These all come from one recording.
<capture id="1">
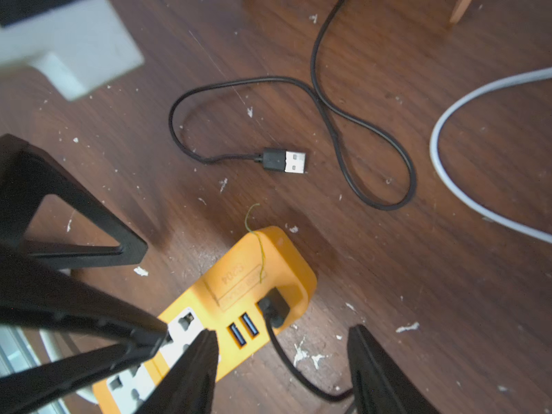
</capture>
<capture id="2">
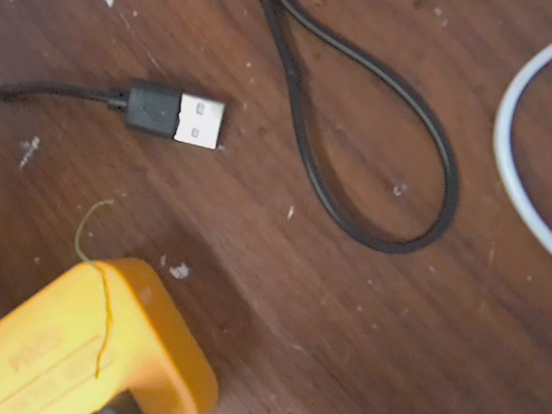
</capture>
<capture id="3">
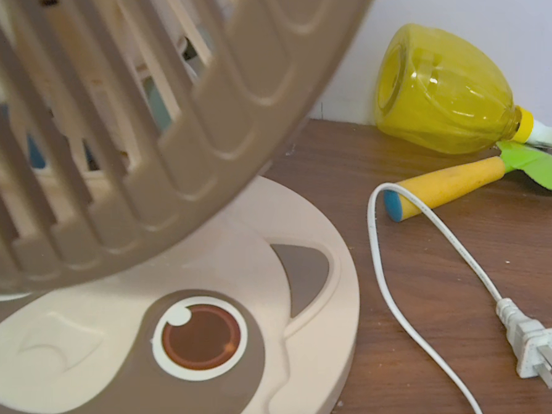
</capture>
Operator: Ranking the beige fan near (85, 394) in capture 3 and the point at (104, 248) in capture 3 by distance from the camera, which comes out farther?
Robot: the beige fan near (85, 394) in capture 3
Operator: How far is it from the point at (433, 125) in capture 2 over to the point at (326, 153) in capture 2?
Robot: 1.1 inches
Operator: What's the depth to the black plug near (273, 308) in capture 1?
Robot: 4.6 inches
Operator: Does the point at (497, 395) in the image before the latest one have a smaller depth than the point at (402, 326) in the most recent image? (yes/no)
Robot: yes
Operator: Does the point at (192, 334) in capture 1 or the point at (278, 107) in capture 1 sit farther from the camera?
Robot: the point at (278, 107) in capture 1
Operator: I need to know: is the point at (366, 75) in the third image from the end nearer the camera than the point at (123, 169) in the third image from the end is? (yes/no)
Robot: yes
